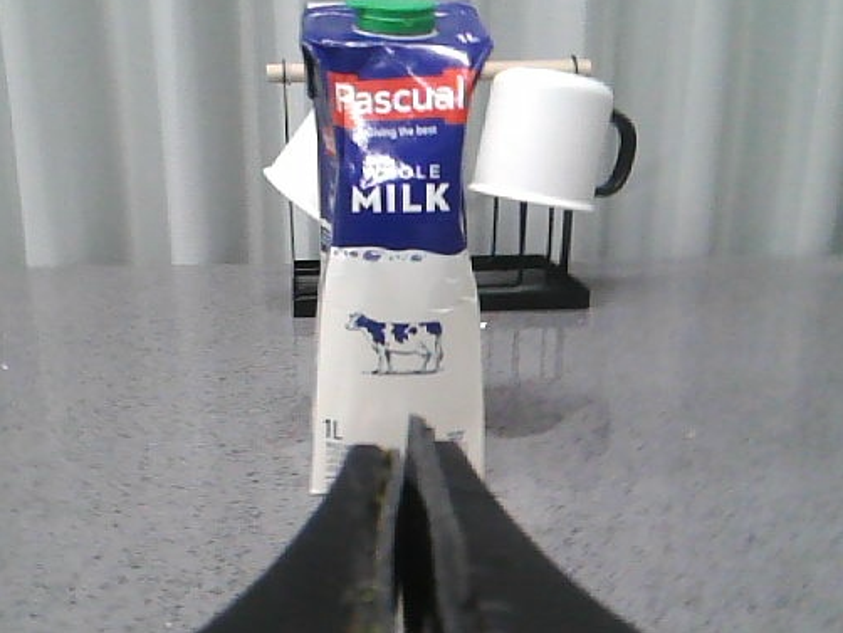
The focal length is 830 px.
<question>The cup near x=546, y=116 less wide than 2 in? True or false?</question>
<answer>False.</answer>
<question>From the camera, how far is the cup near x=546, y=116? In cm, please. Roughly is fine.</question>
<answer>56 cm.</answer>
